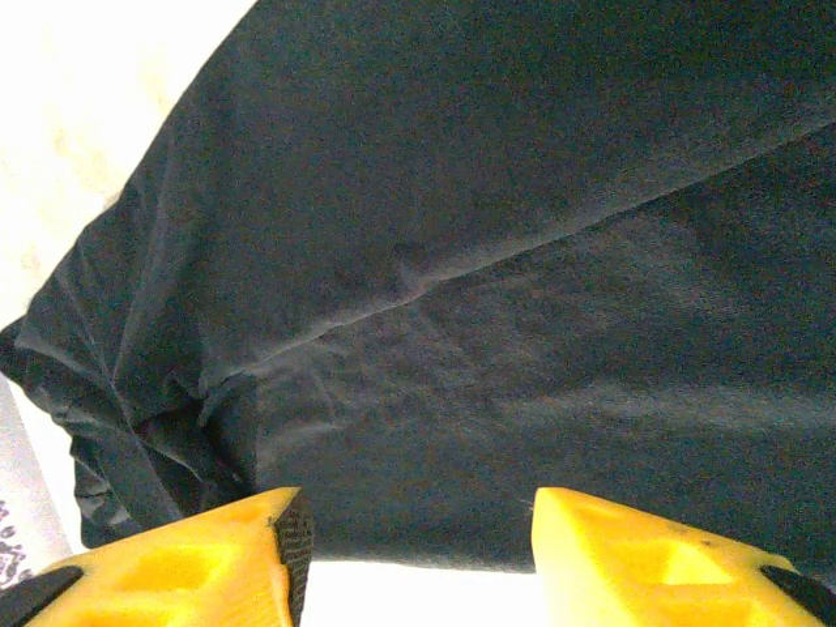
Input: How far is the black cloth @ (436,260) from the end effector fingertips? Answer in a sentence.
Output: The black cloth is 0.101 m away.
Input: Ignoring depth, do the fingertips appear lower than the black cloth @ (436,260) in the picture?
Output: Yes.
